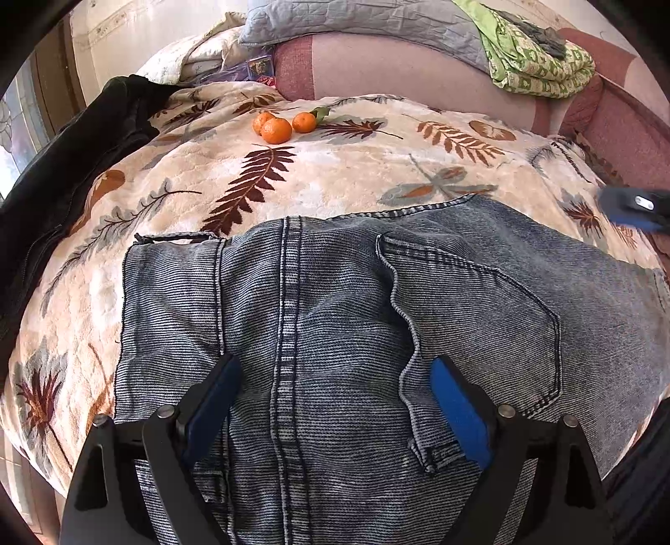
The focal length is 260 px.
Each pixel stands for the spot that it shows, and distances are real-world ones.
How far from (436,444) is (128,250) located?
7.68 inches

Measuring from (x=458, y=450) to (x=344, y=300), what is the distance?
0.264 ft

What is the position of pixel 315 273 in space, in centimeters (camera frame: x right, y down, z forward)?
(-0.9, -0.7, 11.9)

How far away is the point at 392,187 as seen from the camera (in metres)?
0.229

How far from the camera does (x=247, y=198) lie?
21.8 cm

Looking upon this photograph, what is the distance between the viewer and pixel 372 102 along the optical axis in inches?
15.78

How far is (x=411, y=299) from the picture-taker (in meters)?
0.118

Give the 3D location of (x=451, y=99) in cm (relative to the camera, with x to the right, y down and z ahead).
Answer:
(28.7, -46.3, 45.5)

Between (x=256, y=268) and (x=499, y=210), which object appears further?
(x=499, y=210)

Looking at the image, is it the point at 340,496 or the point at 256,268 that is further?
the point at 256,268

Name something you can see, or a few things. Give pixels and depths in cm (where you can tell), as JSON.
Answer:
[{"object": "black jacket", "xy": [71, 168]}, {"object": "back pocket", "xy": [482, 315], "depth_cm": 12.5}, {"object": "pants", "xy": [335, 336], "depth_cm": 10.5}, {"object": "leaf-print blanket", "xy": [356, 168], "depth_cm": 24.7}]

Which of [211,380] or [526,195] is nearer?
[211,380]

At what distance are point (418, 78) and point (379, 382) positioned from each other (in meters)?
0.650

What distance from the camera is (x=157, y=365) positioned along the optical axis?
0.099m

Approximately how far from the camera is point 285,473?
77 mm

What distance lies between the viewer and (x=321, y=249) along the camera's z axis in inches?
4.94

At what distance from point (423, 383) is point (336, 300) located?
0.052 m

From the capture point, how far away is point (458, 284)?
5.22 inches
